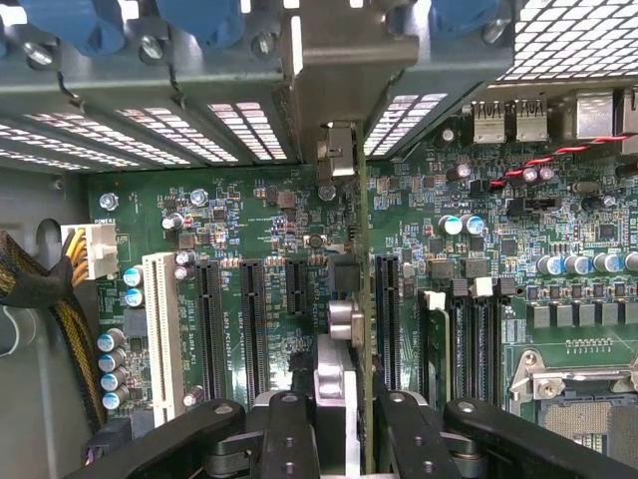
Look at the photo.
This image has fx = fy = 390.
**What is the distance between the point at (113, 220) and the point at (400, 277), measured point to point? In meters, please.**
About 0.137 meters, straight-line.

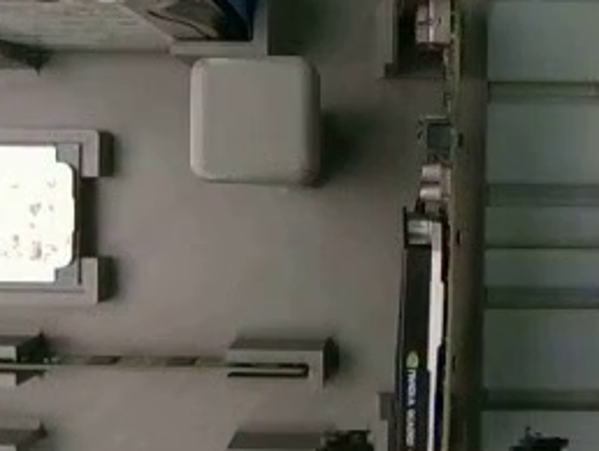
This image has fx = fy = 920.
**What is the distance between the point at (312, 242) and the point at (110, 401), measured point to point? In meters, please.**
About 0.099 meters, straight-line.

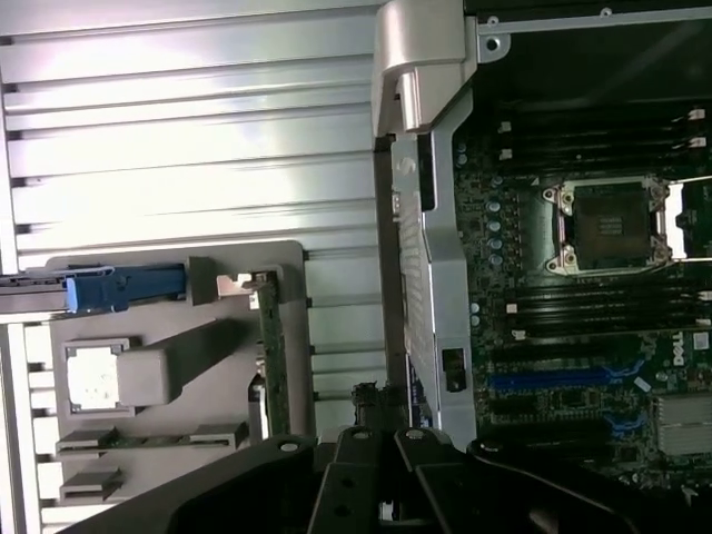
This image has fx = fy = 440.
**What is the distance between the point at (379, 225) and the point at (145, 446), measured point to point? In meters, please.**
About 0.257 meters, straight-line.

